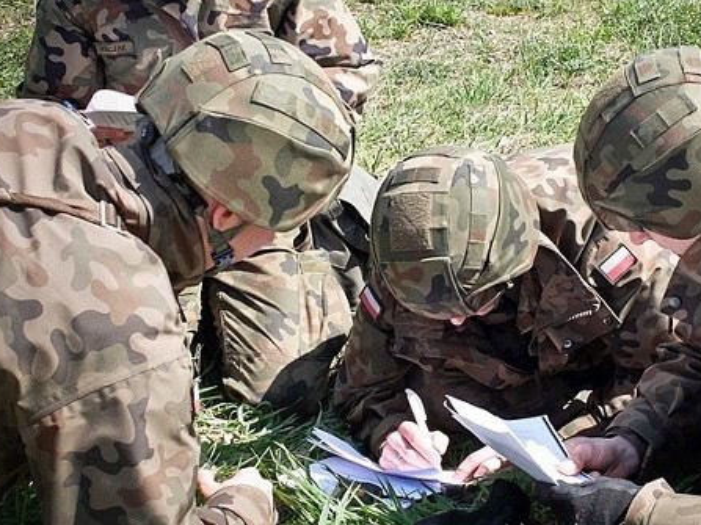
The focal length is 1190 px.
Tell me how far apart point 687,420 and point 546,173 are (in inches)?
39.0

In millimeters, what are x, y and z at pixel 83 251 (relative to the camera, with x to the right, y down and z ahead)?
(-601, -25, 2756)

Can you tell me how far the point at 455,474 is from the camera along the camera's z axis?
12.0 feet

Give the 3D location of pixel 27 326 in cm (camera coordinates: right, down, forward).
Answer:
(-71, 14, 271)

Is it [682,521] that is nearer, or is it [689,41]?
[682,521]

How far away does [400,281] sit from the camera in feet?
11.5

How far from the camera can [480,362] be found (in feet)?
12.9

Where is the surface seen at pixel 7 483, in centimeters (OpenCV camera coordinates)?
(-85, 55, 305)

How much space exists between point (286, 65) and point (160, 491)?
110cm

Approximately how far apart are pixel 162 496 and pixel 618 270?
1731 mm

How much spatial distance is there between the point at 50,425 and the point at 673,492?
162cm

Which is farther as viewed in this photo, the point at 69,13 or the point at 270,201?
the point at 69,13

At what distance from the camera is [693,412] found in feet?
11.5

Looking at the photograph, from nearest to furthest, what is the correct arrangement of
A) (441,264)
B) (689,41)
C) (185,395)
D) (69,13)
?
(185,395) → (441,264) → (69,13) → (689,41)

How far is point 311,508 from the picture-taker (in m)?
3.61

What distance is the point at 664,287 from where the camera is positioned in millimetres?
3885

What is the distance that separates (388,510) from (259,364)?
3.67 feet

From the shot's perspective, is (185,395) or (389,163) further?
(389,163)

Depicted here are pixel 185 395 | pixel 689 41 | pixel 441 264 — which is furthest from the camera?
pixel 689 41

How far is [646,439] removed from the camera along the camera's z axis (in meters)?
3.48

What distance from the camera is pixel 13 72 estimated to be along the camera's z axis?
780cm

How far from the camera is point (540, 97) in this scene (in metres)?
6.57

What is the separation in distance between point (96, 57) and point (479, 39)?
10.5ft
